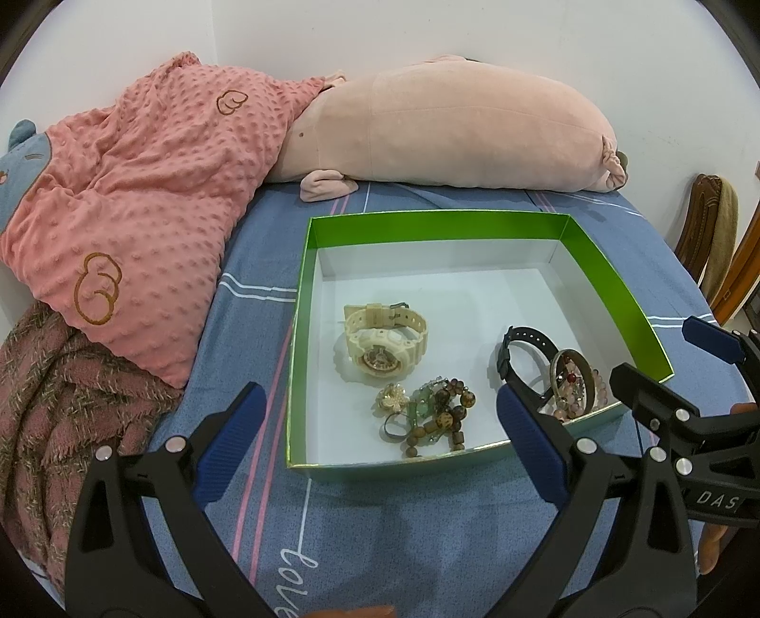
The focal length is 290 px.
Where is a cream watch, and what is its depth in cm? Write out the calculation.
Pixel: (378, 348)
Edges: (346, 342), (426, 338)
Size in the image = sqrt((426 - 346)**2 + (342 - 338)**2) = 80 px
Physical size ~ 5.8 cm
Depth = focal length * physical size / size in the image = 290 * 5.8 / 80 = 21.0 cm
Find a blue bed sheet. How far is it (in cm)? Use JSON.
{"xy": [431, 545], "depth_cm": 14.0}
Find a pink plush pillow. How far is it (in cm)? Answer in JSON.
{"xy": [148, 178], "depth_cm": 22.9}
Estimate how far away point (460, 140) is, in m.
0.357
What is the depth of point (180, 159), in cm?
26.3
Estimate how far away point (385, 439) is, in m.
0.193
